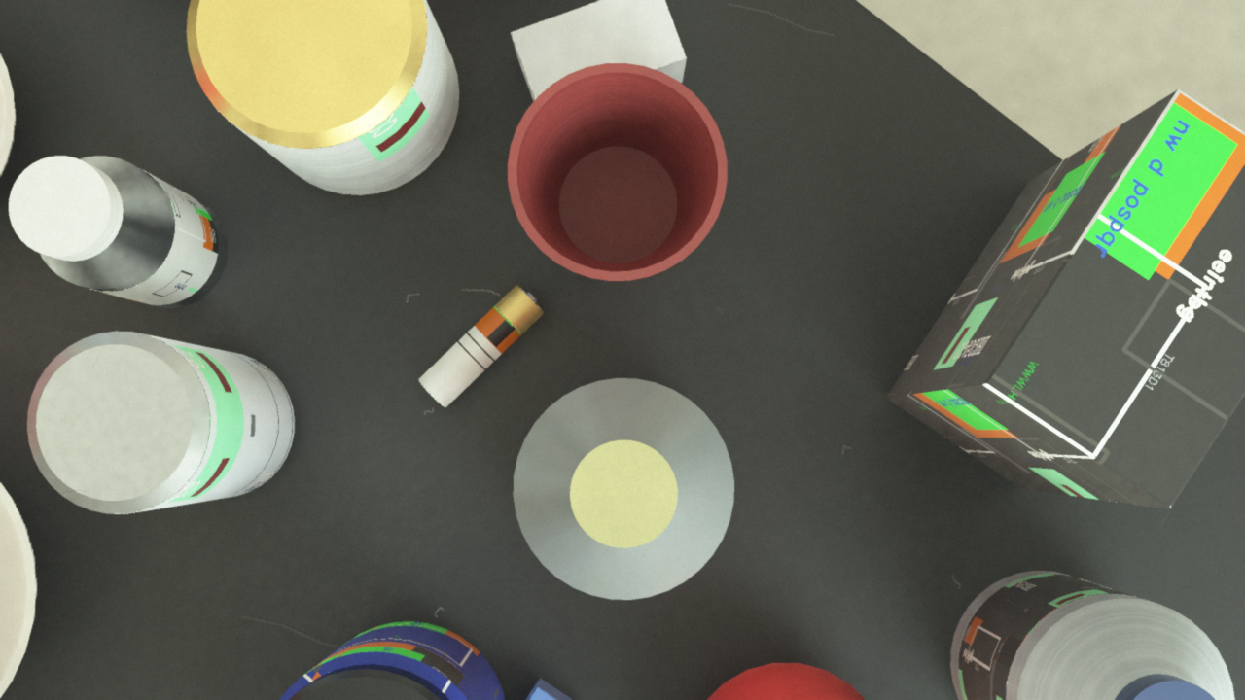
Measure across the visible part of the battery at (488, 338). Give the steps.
Real span ≈ 5.1 cm
Edges: (431, 394), (533, 295)
Span in pixels = √((533 - 431)² + (394 - 295)²) = 142 px
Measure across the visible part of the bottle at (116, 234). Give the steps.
Real span ≈ 4.1 cm
Edges: (100, 290), (136, 167)
Span in pixels = √((136 - 100)² + (290 - 167)²) = 128 px
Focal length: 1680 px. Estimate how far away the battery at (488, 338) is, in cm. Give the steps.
Distance from the camera = focal length × real span / span in pixels = 1680 × 5.1 / 142 = 60.3 cm
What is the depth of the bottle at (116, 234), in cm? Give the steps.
Distance from the camera = focal length × real span / span in pixels = 1680 × 4.1 / 128 = 53.8 cm
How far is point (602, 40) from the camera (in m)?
0.582
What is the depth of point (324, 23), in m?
0.512
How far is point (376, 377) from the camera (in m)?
0.617
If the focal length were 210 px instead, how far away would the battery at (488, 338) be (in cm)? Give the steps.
Distance from the camera = focal length × real span / span in pixels = 210 × 5.1 / 142 = 7.5 cm
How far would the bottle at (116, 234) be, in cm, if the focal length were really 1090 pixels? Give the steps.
Distance from the camera = focal length × real span / span in pixels = 1090 × 4.1 / 128 = 34.9 cm
